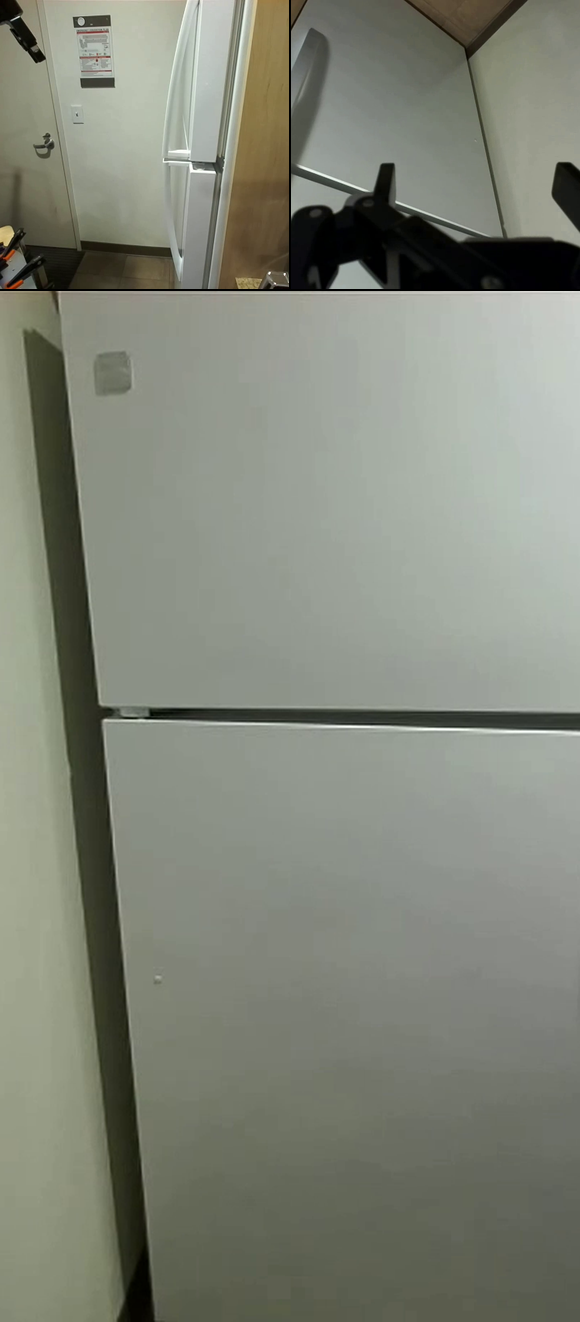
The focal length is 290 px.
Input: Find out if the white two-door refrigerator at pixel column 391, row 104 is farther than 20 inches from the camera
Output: Yep
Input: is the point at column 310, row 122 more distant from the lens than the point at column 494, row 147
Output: Nope
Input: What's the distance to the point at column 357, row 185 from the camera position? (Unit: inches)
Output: Approx. 25.2 inches
